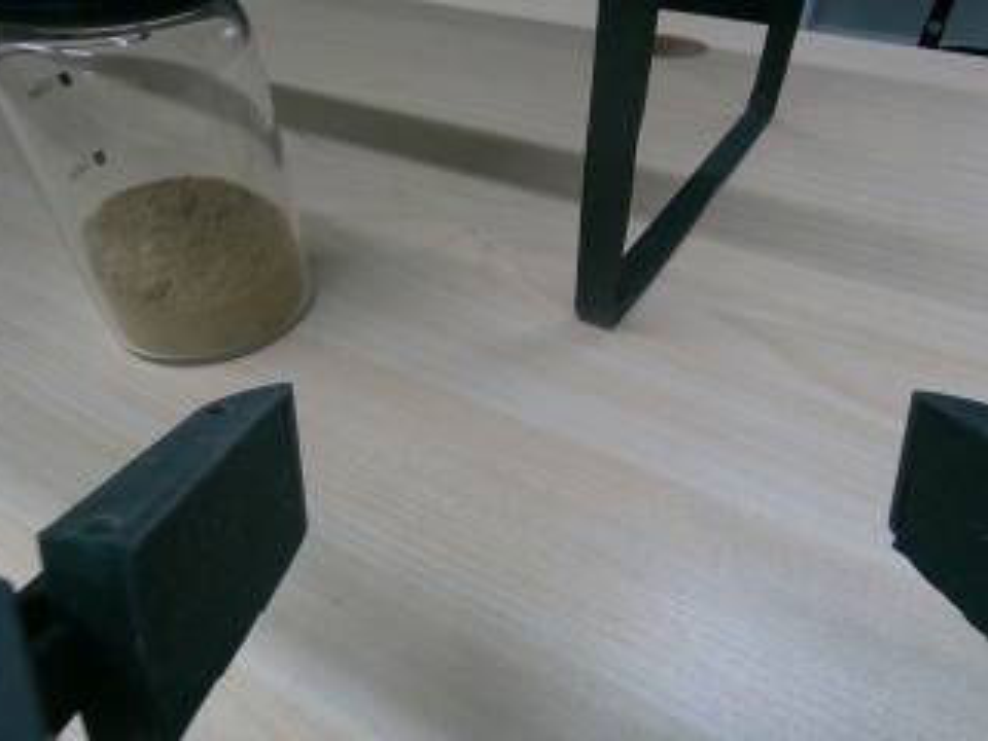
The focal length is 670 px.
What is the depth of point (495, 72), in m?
0.219
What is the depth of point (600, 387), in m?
0.106
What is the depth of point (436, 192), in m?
0.154
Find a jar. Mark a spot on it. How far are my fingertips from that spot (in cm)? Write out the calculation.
Where the fingertips would meet: pixel (586, 409), depth ≈ 11.2 cm
Jar: pixel (121, 78), depth ≈ 8.1 cm
Ahead = object depth - fingertip depth = 8.1 - 11.2 = -3.1 cm
Right of the fingertips ≈ -5.9 cm
Down from the fingertips ≈ -4.2 cm
Distance = sqrt(ahead^2 + right^2 + down^2) = sqrt((-3.1)^2 + (-5.9)^2 + (-4.2)^2) = 7.9 cm
